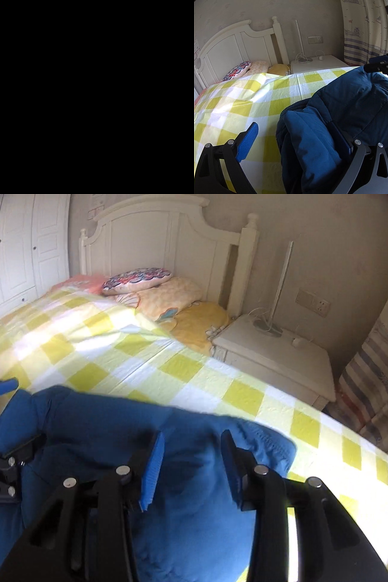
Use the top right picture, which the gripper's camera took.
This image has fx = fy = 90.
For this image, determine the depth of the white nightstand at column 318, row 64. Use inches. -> 30.6 in
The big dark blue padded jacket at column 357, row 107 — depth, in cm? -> 9.6 cm
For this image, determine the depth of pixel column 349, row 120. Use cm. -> 9.8 cm
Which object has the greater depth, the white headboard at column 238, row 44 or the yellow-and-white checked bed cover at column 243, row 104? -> The white headboard
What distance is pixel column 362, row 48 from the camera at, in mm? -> 559 mm
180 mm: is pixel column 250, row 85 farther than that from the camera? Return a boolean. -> True
